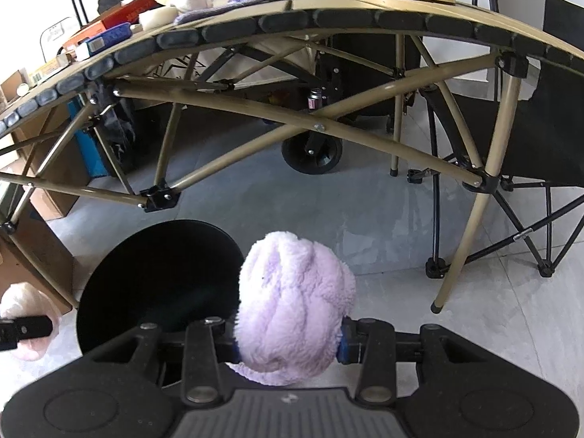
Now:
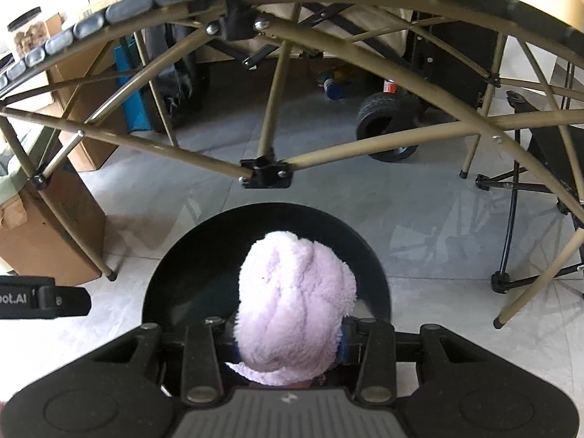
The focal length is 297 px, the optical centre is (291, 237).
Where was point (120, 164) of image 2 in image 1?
[83, 210]
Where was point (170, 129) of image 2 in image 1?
[120, 173]
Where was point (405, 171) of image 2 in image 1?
[335, 179]
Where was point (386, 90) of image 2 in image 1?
[310, 106]
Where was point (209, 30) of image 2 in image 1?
[92, 101]
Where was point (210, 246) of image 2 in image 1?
[131, 263]
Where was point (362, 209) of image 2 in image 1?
[292, 221]
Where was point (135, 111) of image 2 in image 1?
[93, 159]
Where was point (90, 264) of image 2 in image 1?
[61, 299]
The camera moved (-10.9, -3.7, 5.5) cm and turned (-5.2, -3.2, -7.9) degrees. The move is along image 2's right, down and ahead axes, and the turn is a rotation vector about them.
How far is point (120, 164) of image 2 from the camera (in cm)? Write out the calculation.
Match in image 1: (83, 210)
Lens distortion: too large to triangulate
Estimated depth ~ 86.2 cm
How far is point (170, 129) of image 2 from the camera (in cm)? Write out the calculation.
Match in image 1: (120, 173)
Lens distortion: too large to triangulate
Estimated depth ~ 74.8 cm
